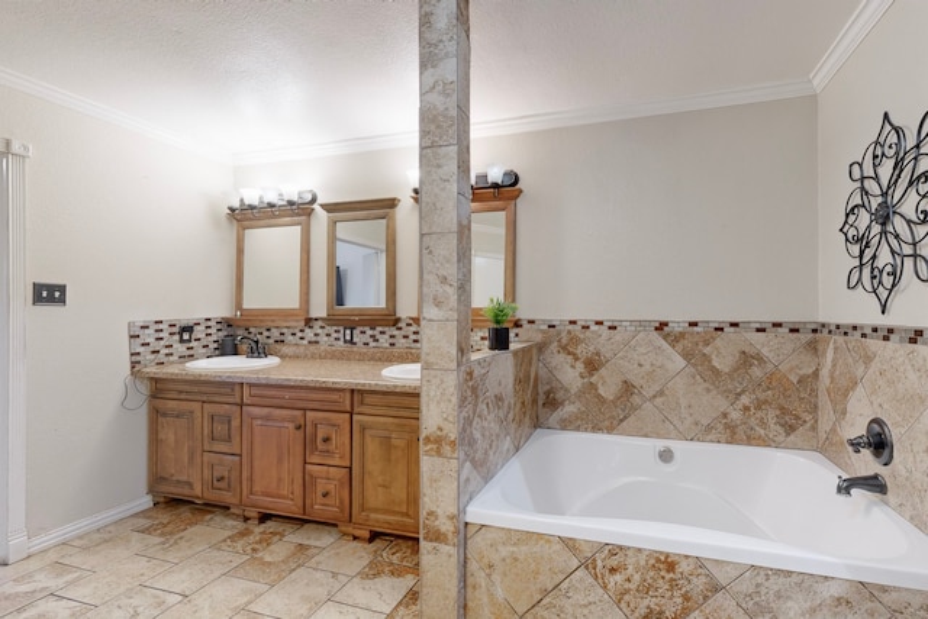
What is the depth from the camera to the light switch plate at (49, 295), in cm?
246.3
